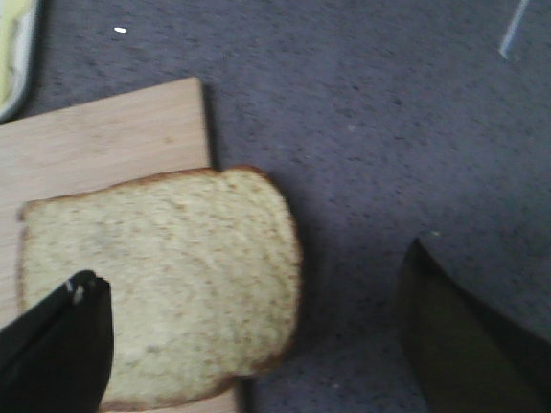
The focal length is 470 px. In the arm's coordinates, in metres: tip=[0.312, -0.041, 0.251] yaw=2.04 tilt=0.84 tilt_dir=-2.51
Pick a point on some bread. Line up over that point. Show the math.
Bread: pixel (194, 247)
Spot straight below the gripper: (302, 358)
Offset right in the image: about -0.048 m
Offset up in the image: about 0.050 m
Image right, in the arm's axes = (cos(yaw), sin(yaw)) = (cos(2.04), sin(2.04)) = (-0.452, 0.892)
Image up, in the arm's axes = (-sin(yaw), cos(yaw)) = (-0.892, -0.452)
Move = offset right * image right + offset up * image up = -0.048 * (-0.452, 0.892) + 0.050 * (-0.892, -0.452) = (-0.023, -0.065) m
Target = tip + move = (0.312, -0.041) + (-0.023, -0.065) = (0.289, -0.106) m
Distance to move = sqrt((-0.023)^2 + (-0.065)^2) = 0.069 m
Lined up already (within 0.02 m)? 0.069 >= 0.02, so no
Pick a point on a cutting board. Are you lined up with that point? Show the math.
Cutting board: pixel (94, 145)
Spot straight below the gripper: (302, 358)
Offset right in the image: about -0.116 m
Offset up in the image: about 0.124 m
Image right, in the arm's axes = (cos(yaw), sin(yaw)) = (cos(2.04), sin(2.04)) = (-0.452, 0.892)
Image up, in the arm's axes = (-sin(yaw), cos(yaw)) = (-0.892, -0.452)
Move = offset right * image right + offset up * image up = -0.116 * (-0.452, 0.892) + 0.124 * (-0.892, -0.452) = (-0.058, -0.160) m
Target = tip + move = (0.312, -0.041) + (-0.058, -0.160) = (0.254, -0.201) m
Distance to move = sqrt((-0.058)^2 + (-0.160)^2) = 0.170 m
Lined up (within 0.02 m)? 0.170 >= 0.02, so no
